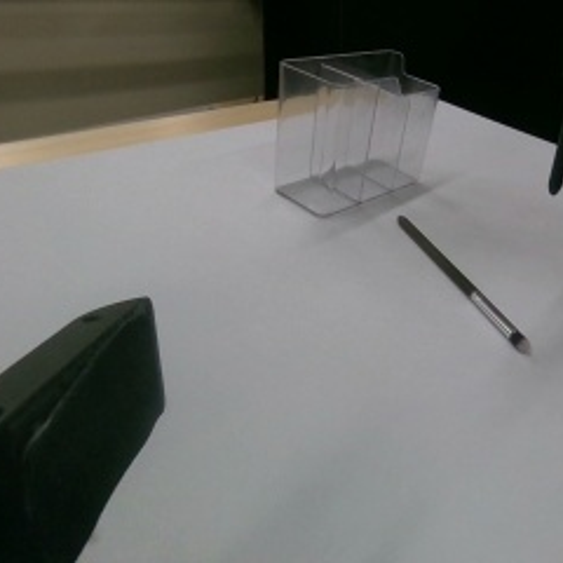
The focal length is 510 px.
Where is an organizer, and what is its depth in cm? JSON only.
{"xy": [357, 109], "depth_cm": 35.2}
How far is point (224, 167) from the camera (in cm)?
43.5
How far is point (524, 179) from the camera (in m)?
0.50
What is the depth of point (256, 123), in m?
0.53
